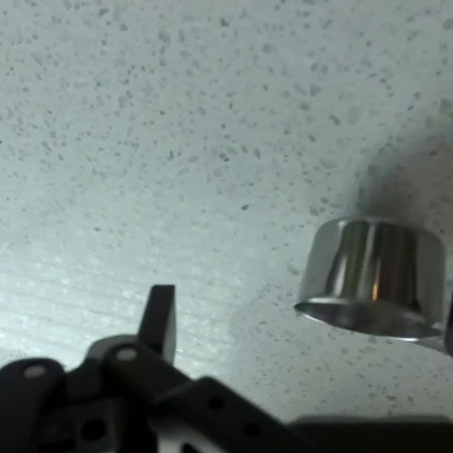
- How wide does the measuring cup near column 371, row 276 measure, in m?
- Approximately 0.048 m.
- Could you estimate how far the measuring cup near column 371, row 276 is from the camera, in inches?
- Close to 6.6 in.
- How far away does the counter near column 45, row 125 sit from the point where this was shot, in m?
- I'd estimate 0.237 m.
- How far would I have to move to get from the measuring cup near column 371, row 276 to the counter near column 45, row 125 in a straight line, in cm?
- Estimated: 16.3 cm.
